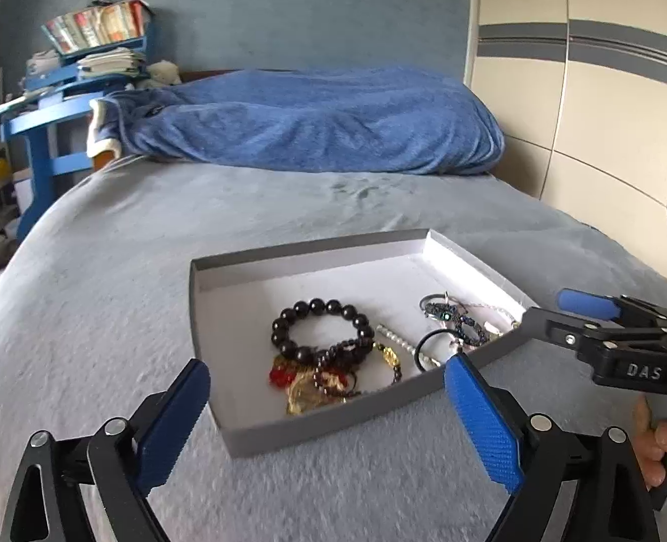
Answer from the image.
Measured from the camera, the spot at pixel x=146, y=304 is 26.5 cm away.
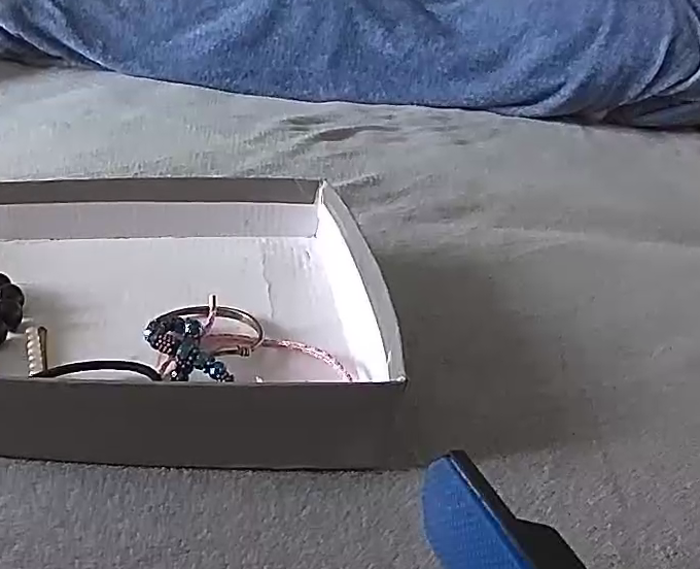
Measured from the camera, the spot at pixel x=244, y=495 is 19.5 cm away.
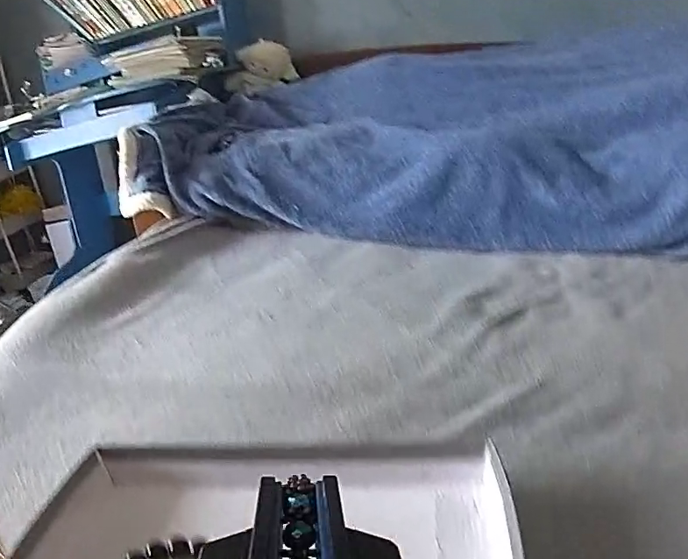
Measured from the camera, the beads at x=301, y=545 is 10.3 cm away.
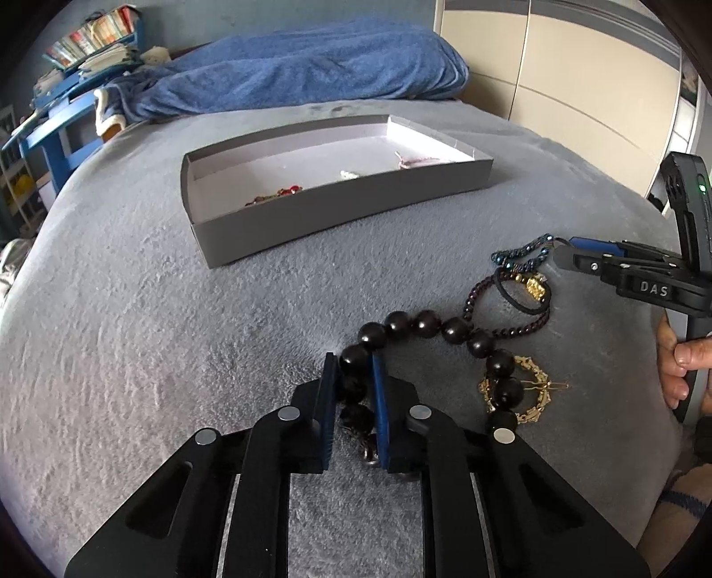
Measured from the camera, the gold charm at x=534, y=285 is 16.2 cm away.
